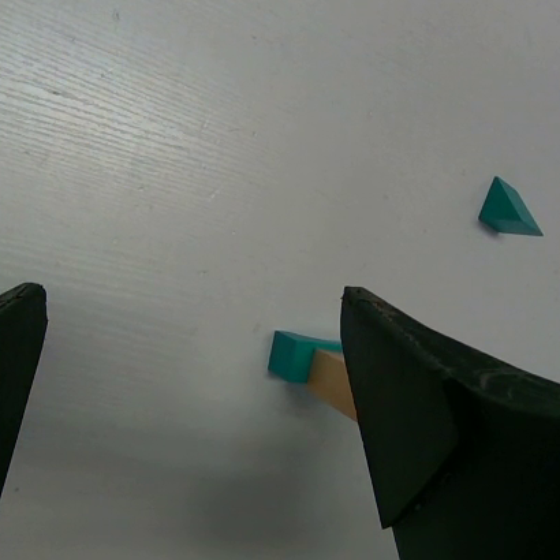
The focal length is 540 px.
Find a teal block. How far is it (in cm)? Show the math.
Pixel: (294, 348)
Opposite edges: (299, 381), (308, 338)
Apparent span = √((308 − 299)² + (381 − 338)²) = 44 px
Real span ≈ 2.5 cm
Distance from the camera = focal length × real span ÷ apparent span = 540 × 2.5 ÷ 44 = 30.7 cm
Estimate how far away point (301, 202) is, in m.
0.326
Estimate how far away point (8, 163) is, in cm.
26.2
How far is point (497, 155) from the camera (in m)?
0.386
